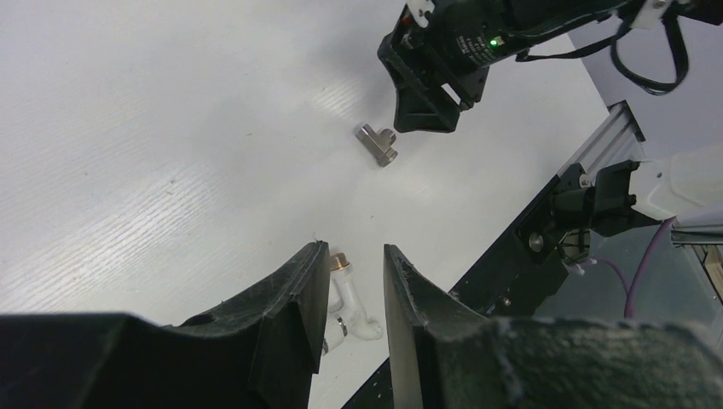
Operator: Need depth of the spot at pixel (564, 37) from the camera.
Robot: Approx. 0.653 meters
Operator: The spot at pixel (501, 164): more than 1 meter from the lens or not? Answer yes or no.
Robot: No
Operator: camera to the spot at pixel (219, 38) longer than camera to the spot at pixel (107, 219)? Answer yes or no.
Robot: Yes
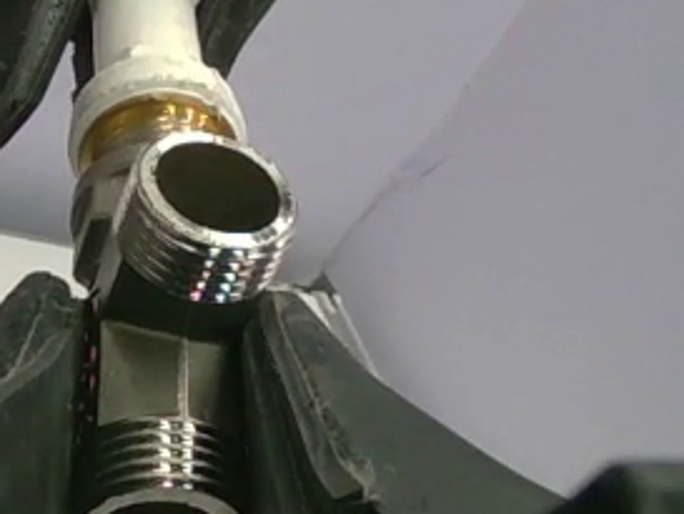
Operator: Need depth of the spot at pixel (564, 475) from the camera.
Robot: Approx. 0.877 meters
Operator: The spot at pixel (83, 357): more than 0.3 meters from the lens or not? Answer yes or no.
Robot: No
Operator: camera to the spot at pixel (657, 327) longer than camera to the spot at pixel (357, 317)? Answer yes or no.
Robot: No
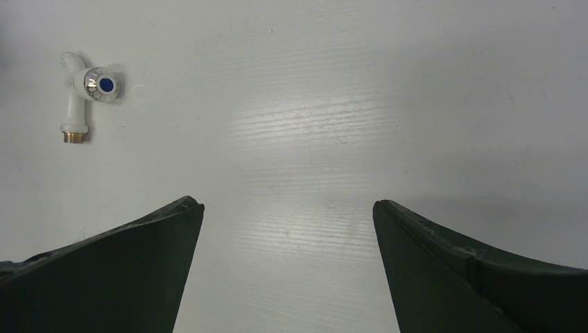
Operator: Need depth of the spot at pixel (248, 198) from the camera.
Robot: Approx. 0.303 meters
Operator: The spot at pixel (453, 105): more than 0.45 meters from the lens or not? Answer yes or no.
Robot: No
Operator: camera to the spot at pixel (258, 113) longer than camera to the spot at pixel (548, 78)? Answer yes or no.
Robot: Yes
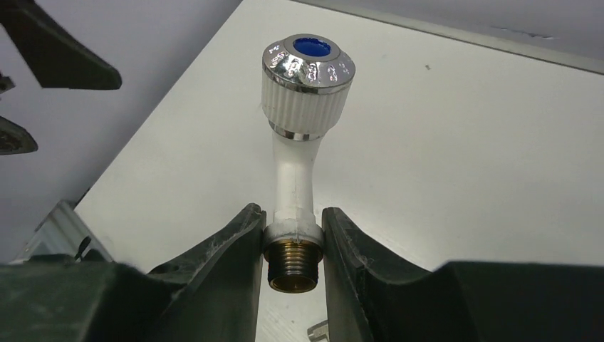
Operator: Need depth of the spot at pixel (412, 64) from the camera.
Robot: Approx. 0.557 meters
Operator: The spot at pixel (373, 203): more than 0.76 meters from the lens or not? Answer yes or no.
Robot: No
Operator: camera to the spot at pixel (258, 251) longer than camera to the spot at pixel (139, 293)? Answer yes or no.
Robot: Yes
